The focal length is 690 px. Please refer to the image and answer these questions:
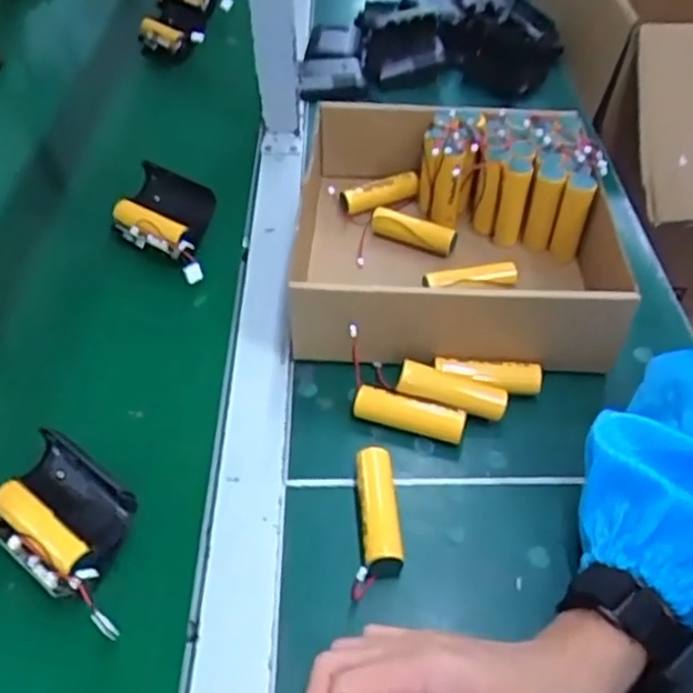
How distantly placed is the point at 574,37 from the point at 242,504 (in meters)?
0.678

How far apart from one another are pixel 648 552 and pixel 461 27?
2.142ft

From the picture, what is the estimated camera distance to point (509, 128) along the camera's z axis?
1.866ft

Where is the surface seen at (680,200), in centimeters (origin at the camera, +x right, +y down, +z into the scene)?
(31.0, -13.6, 64.1)

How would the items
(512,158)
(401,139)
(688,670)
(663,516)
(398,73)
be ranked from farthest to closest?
(398,73) → (401,139) → (512,158) → (663,516) → (688,670)

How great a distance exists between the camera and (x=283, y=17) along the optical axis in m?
0.640

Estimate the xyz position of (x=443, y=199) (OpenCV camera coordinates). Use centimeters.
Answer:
(8.2, -12.3, 57.9)

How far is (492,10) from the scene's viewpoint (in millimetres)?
801

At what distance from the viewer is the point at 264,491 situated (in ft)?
1.392

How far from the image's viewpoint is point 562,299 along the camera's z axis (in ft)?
1.432

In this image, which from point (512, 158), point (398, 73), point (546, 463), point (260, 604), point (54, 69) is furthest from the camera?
point (54, 69)

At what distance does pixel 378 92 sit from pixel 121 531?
56.4 centimetres

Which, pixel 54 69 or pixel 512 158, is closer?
pixel 512 158

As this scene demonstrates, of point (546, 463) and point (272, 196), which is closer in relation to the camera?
point (546, 463)

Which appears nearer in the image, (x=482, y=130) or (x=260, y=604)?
(x=260, y=604)

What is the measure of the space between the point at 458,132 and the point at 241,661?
0.407 meters

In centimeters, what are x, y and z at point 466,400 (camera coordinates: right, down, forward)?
(7.9, 3.5, 45.2)

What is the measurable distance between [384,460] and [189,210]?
0.964 ft

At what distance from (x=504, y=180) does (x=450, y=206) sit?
58 mm

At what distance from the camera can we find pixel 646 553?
33.3 centimetres

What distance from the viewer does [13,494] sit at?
0.399 meters

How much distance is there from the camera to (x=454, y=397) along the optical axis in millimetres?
451

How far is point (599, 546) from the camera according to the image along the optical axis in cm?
35.7
